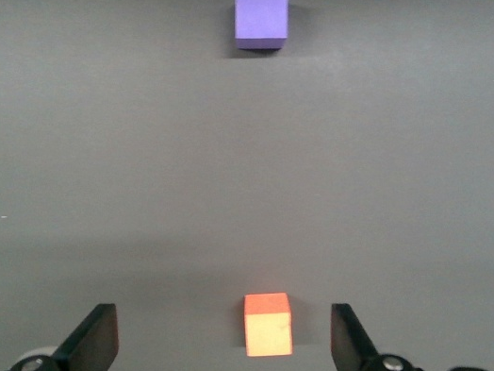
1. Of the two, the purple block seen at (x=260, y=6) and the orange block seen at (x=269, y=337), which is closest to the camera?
The purple block.
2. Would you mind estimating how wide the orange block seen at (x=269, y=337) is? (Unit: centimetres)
6 cm.
